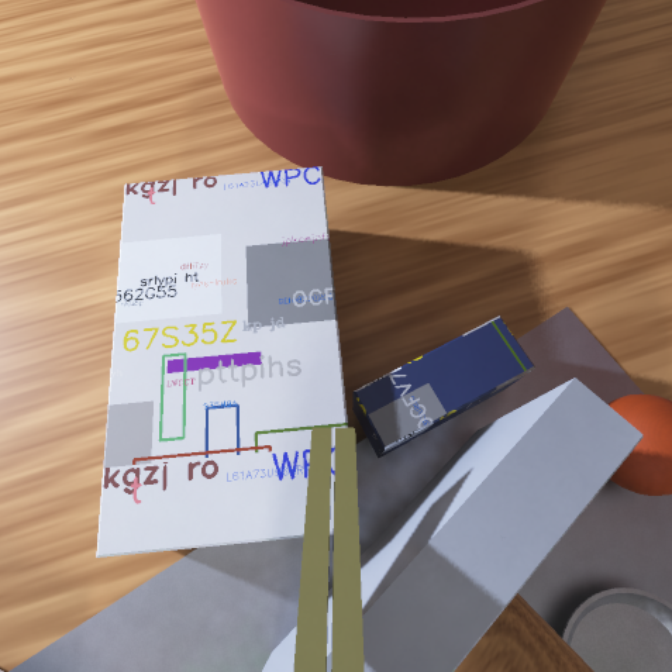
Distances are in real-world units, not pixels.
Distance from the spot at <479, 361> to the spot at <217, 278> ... 108 millimetres
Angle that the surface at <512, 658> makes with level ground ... 24 degrees
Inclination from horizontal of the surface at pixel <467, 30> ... 90 degrees
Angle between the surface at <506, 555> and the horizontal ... 0 degrees
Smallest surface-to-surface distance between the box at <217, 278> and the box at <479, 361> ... 3 millimetres
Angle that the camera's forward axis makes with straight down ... 19 degrees
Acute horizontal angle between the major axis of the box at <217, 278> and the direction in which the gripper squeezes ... 84 degrees
